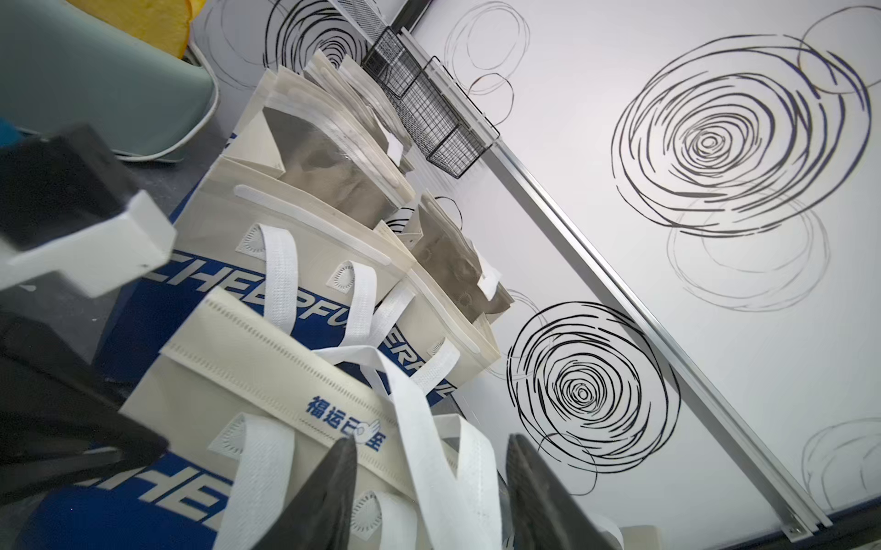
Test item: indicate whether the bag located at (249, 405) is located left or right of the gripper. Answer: left
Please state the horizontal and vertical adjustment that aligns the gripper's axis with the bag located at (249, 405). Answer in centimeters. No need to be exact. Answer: 9 centimeters to the left / 4 centimeters down
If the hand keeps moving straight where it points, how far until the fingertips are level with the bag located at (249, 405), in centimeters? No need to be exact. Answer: ~5 centimeters
